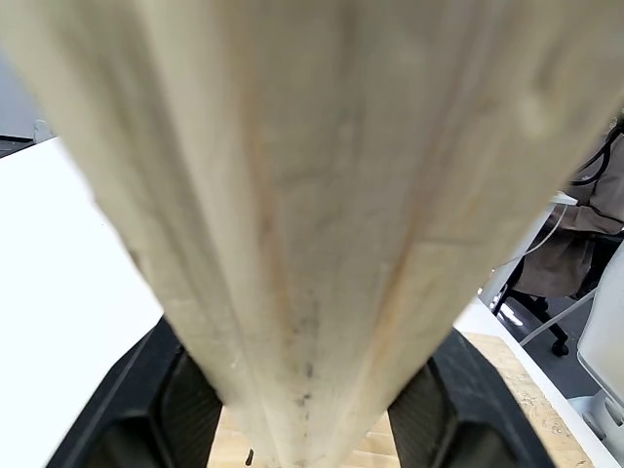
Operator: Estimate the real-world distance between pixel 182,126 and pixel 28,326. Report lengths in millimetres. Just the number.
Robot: 255
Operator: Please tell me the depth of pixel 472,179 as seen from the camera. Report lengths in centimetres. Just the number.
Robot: 4.2
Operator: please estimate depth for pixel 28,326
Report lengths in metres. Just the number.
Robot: 0.207
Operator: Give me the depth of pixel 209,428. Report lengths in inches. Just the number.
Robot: 2.7
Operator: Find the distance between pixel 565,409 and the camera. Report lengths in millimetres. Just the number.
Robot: 272
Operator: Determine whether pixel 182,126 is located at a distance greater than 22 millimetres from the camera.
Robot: yes
